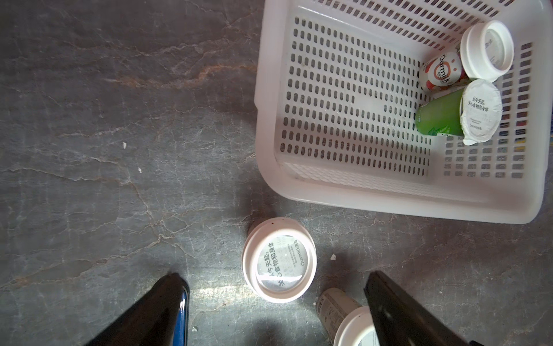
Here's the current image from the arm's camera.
For alignment with the green cup located at (479,111), is a rightward move of the end effector required? Format: JSON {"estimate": true}
how far in front of the tool tip is the lone cup located at (279,259), along the approach
[inches] Format: JSON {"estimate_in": 2.7}
Please tell me the depth of the green cup located at (479,111) as seen from the camera. [inches] Format: JSON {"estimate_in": 9.9}
Teleop check: in the wrist view, should I jog up or down to line up with the green cup located at (479,111), and how far (inches)? Format: JSON Positive means up. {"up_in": 1.6}
